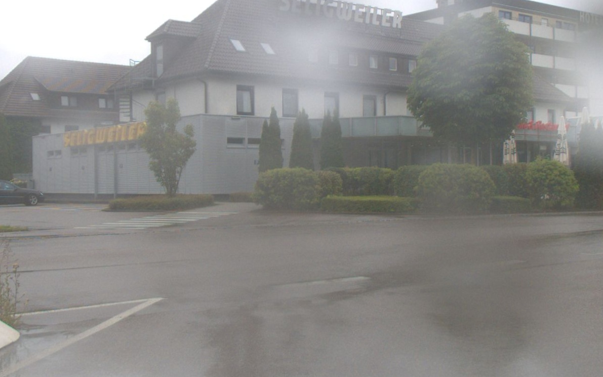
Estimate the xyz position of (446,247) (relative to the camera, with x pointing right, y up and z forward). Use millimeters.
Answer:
(2680, -1026, 15293)

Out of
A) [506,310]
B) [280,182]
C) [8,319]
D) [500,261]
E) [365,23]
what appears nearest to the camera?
[8,319]

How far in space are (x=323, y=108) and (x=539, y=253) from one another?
35791 millimetres

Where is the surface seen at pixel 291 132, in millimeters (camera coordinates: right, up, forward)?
(-504, 2686, 40959)

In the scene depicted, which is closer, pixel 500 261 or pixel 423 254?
pixel 500 261

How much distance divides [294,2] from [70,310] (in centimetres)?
4451

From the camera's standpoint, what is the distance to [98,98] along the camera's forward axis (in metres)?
73.3

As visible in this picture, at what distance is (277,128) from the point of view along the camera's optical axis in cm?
3647

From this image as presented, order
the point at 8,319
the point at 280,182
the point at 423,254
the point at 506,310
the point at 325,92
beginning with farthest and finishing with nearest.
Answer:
the point at 325,92, the point at 280,182, the point at 423,254, the point at 506,310, the point at 8,319

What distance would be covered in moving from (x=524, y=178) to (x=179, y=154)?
13.3 metres

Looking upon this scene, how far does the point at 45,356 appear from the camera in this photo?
22.3 ft

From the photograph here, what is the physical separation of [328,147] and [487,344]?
31985 millimetres

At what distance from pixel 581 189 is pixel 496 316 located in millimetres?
22637

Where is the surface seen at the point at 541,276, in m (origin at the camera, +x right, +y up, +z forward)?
(3.20, -1.12, 11.07)

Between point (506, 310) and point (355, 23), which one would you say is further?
point (355, 23)

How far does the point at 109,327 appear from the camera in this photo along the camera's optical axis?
809cm

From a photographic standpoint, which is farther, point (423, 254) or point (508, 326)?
point (423, 254)

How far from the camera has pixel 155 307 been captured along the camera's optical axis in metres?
9.09

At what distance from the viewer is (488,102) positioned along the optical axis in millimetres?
31904

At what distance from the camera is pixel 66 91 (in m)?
71.4

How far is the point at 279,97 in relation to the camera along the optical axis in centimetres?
4671

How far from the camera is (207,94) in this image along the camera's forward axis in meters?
43.7

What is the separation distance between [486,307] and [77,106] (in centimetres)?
6774
